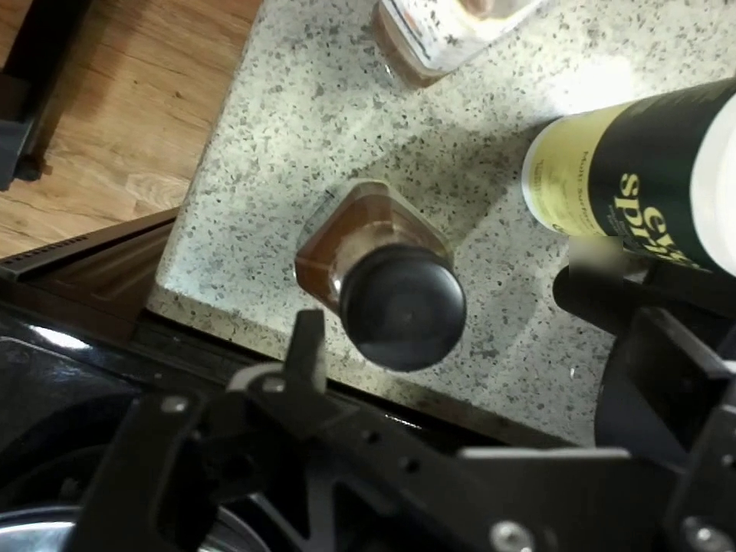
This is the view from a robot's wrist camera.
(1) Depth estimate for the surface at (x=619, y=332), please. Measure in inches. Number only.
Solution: 12.3
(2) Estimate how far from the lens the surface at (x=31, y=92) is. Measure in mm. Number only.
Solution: 1021
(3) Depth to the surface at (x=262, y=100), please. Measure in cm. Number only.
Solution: 36.2
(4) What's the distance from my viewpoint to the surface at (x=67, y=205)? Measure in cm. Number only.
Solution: 116.1
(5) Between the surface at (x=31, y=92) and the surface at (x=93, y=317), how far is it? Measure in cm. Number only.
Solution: 87.9
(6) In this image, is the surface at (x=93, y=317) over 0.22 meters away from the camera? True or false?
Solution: true
